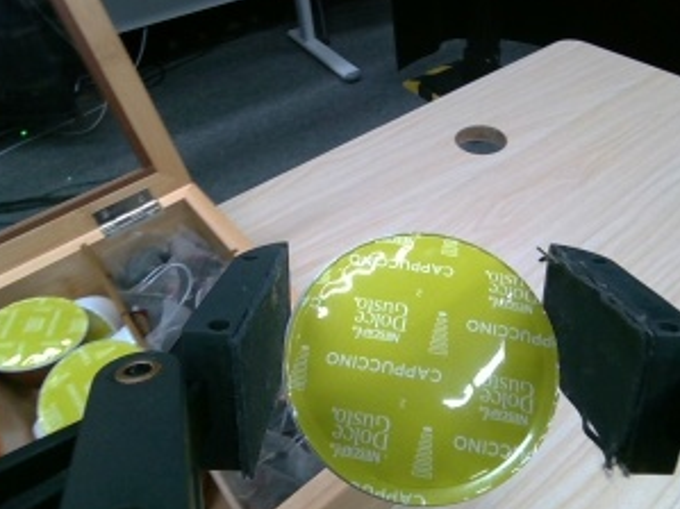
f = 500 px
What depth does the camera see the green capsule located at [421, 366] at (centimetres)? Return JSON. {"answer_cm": 8.5}
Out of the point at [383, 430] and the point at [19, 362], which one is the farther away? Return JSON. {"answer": "point at [19, 362]"}
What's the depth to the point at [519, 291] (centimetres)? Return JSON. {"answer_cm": 8.9}
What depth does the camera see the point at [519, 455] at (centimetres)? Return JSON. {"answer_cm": 8.0}
